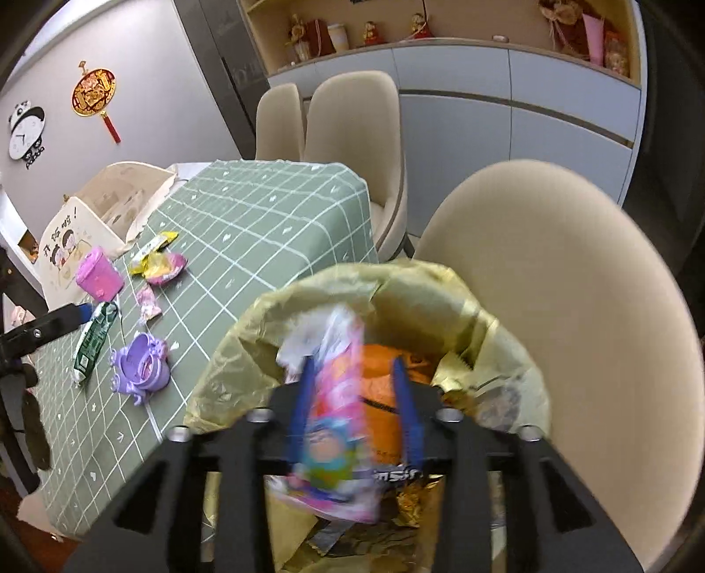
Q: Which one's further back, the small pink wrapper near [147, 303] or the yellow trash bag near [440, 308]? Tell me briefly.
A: The farther one is the small pink wrapper.
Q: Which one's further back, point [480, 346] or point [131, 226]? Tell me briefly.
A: The farther one is point [131, 226].
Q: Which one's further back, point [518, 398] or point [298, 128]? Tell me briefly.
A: The farther one is point [298, 128].
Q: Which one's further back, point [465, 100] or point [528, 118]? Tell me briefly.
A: The farther one is point [465, 100].
